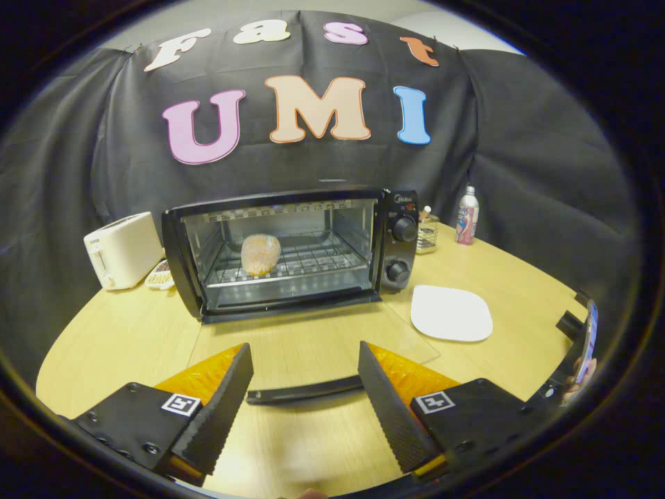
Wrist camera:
Question: What is the depth value of the empty white plate at pixel [451, 313]?
Answer: approximately 0.318 meters

Question: What is the distance between the camera and the bottle at pixel [467, 215]?
Answer: approximately 0.581 meters

Question: At what distance from the camera does the toaster oven door at pixel [312, 344] appear?
Answer: approximately 0.278 meters

Question: Let me know how far beyond the food at pixel [261, 254] point [300, 175] sits along the viewing direction.
Answer: approximately 0.422 meters

Question: Estimate the real-world distance between the food at pixel [261, 254] and point [494, 239].
Answer: approximately 1.054 meters

Question: Looking at this photo, is the white toaster at pixel [124, 250] or point [206, 127] farther from where the picture was taken?
Answer: point [206, 127]

